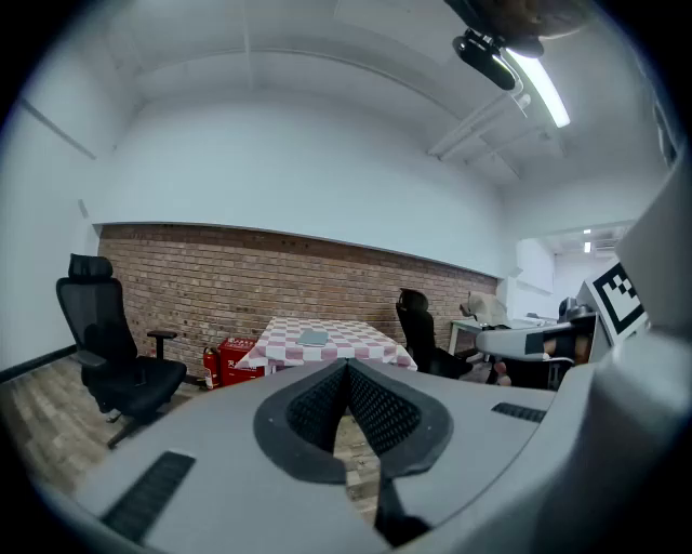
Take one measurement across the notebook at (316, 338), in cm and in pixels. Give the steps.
Actual span ≈ 16.0 cm
Endpoints: (298, 338), (327, 338)
Span in pixels = 327 − 298 = 29 px
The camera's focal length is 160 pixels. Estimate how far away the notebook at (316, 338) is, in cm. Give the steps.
Distance from the camera = focal length × actual span ÷ span in pixels = 160 × 16.0 ÷ 29 = 88.3 cm
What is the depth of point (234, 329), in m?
1.16
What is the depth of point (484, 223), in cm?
193.6
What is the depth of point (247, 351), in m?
1.01
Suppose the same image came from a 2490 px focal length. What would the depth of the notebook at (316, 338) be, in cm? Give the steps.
Distance from the camera = focal length × actual span ÷ span in pixels = 2490 × 16.0 ÷ 29 = 1373.8 cm
